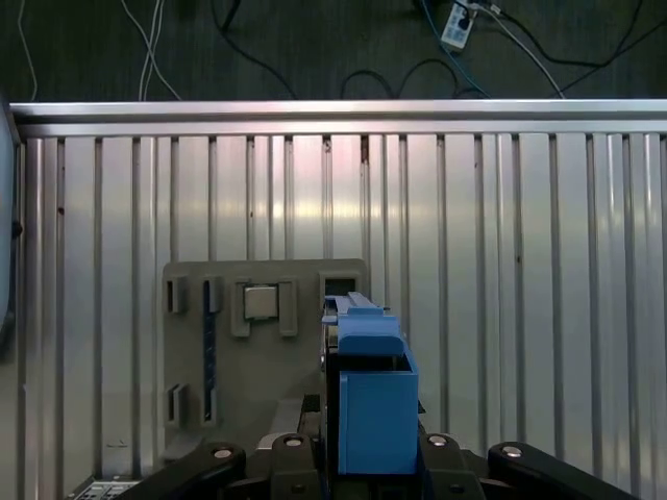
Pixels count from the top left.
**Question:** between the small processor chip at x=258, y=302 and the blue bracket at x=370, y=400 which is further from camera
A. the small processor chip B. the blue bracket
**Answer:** A

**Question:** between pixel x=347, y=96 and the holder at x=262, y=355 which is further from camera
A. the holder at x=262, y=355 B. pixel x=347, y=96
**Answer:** B

